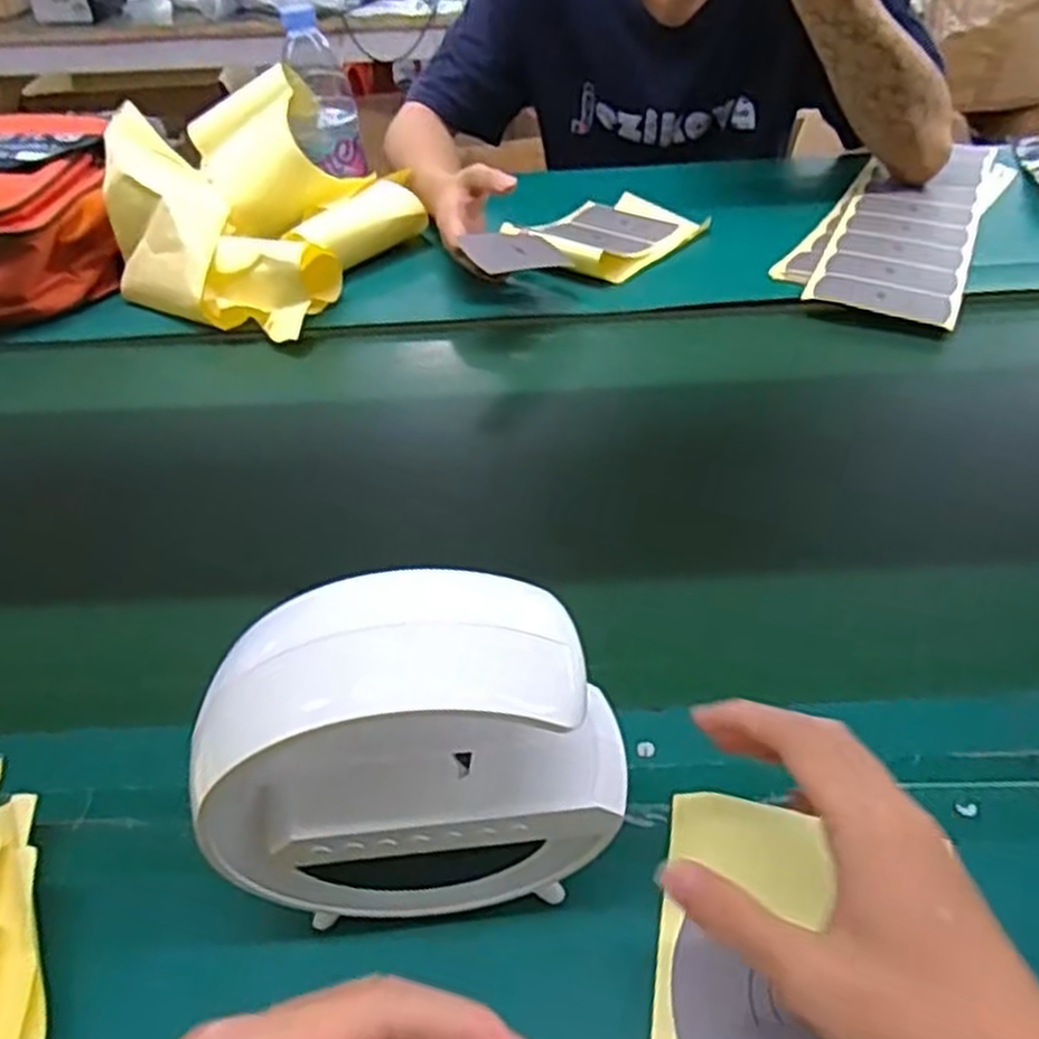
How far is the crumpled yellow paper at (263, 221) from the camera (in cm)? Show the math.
Endpoints: (106, 211), (427, 213)
Physical size ≈ 29.4 cm
Size in pixels = √((427 − 106)² + (213 − 211)²) = 321 px
Focal length ≈ 880 px
Distance = focal length × physical size / size in pixels = 880 × 29.4 / 321 = 80.6 cm
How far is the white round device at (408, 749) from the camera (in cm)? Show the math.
Endpoints: (189, 757), (627, 757)
Physical size ≈ 16.0 cm
Size in pixels = 627 − 189 = 438 px
Distance = focal length × physical size / size in pixels = 880 × 16.0 / 438 = 32.1 cm
